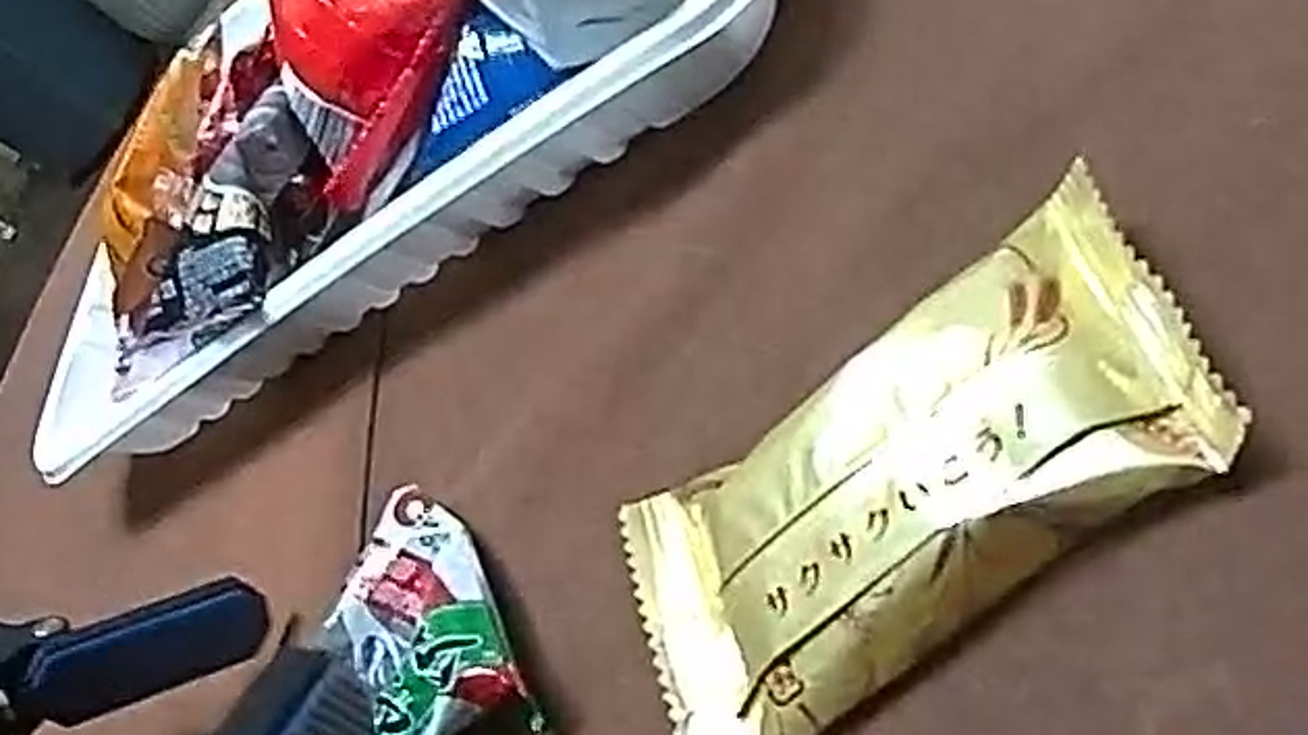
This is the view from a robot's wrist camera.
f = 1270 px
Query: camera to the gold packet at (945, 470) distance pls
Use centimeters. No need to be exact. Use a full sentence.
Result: The depth of the gold packet at (945, 470) is 16 cm.
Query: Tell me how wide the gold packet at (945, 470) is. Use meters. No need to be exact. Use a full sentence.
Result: Side to side, the width of the gold packet at (945, 470) is about 0.04 m.
